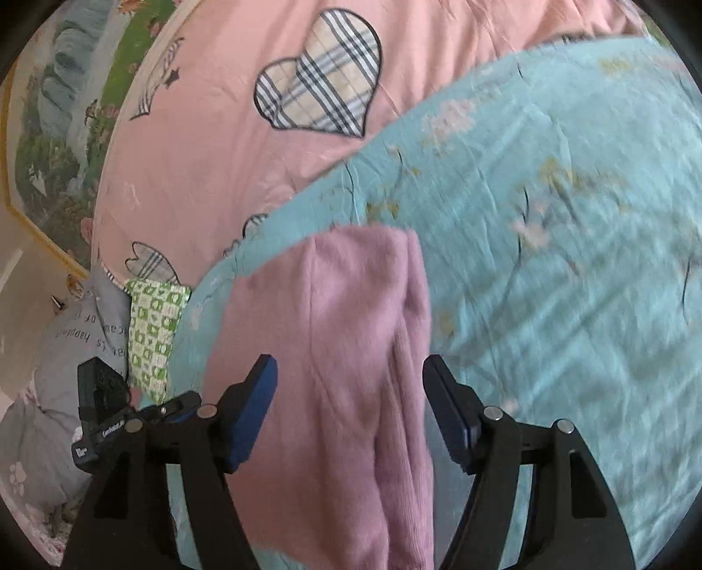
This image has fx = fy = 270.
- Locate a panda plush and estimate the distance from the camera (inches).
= not in frame
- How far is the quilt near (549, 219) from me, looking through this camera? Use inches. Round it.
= 5
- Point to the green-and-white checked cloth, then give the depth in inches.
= (152, 333), 22 inches
